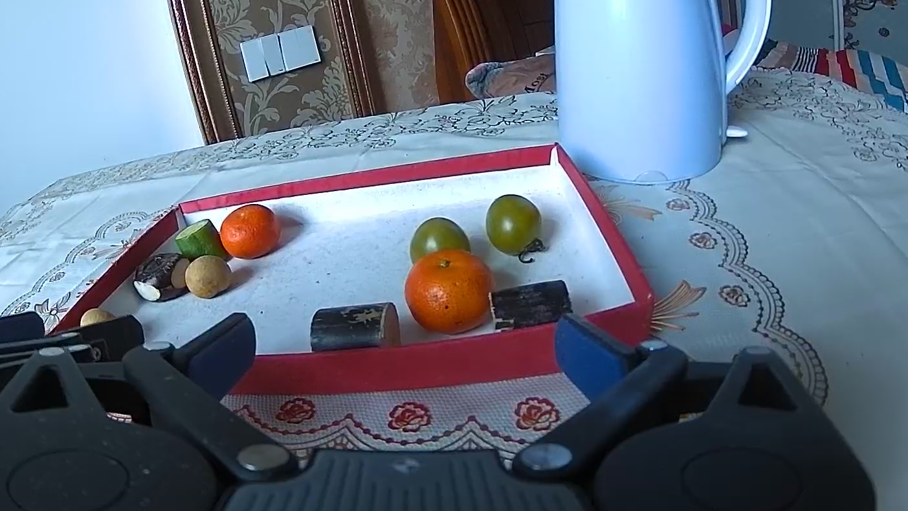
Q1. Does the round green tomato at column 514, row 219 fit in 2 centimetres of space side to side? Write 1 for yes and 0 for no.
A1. 0

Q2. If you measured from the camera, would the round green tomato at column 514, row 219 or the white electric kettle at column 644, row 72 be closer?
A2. The round green tomato.

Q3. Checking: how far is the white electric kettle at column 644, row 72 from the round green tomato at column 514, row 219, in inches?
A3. ~6.4 inches.

